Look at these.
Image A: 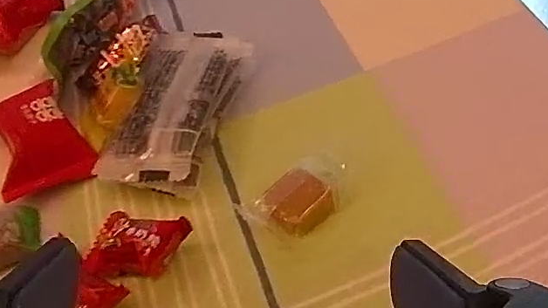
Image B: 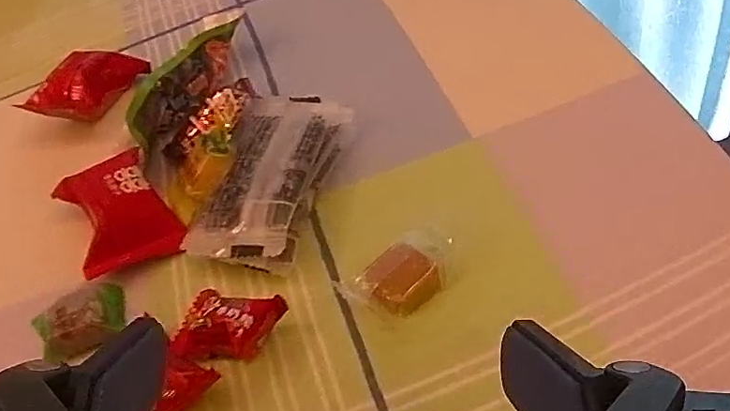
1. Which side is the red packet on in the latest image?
left
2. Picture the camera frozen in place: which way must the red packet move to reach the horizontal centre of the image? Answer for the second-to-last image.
right
